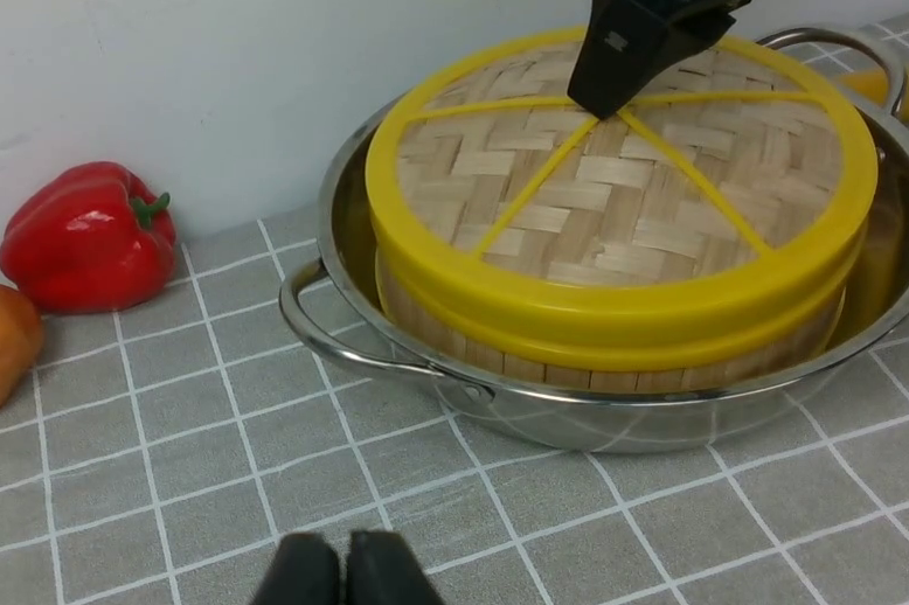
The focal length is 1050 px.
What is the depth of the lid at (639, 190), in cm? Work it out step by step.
Physical span ≈ 20.5 cm
Endpoints: (366, 169), (867, 208)
Span in pixels = √((867 − 366)² + (208 − 169)²) = 503 px
Depth = focal length × physical span / span in pixels = 1050 × 20.5 / 503 = 42.8 cm
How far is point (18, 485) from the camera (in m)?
0.49
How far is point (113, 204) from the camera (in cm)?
53.6
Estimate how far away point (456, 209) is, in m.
0.45
